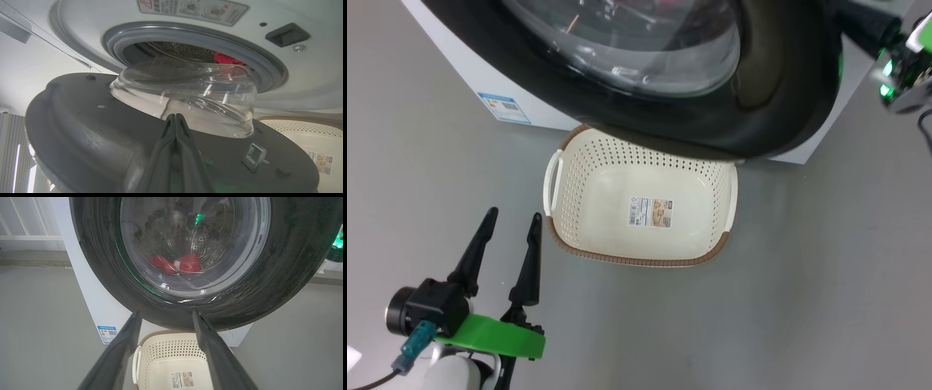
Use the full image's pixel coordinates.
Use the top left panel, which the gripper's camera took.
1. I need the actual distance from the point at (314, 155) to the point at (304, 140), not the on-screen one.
Roughly 4.9 cm.
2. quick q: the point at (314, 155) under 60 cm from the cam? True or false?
True.
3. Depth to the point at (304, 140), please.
Roughly 40.9 cm.
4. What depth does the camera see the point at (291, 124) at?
Roughly 40.9 cm.
